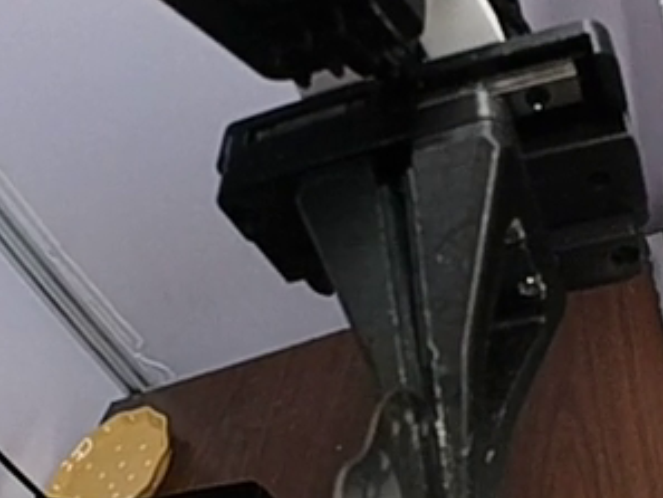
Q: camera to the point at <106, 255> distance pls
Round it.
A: 91 cm
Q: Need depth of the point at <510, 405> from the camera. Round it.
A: 16 cm
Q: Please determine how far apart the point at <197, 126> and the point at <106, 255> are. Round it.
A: 24 cm
